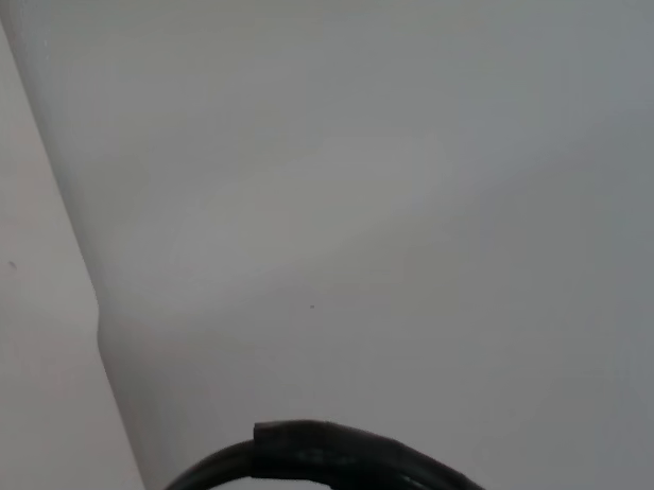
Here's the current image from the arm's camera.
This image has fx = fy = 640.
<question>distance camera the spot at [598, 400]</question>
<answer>425 millimeters</answer>
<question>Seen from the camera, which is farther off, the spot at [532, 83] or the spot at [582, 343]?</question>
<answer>the spot at [532, 83]</answer>
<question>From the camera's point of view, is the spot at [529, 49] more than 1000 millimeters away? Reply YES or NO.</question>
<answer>NO</answer>
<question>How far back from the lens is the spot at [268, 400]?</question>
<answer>483 millimeters</answer>
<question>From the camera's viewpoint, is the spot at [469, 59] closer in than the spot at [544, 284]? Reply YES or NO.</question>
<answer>NO</answer>
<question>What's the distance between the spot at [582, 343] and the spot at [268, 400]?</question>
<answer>227 millimeters</answer>
